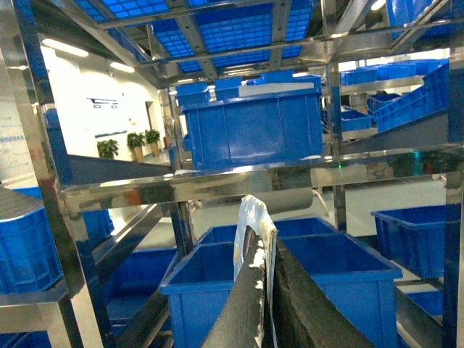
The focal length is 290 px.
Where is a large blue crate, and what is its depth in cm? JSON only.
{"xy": [272, 127], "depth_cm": 71.9}
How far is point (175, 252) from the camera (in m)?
1.349
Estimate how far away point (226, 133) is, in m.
0.732
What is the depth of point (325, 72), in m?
1.090
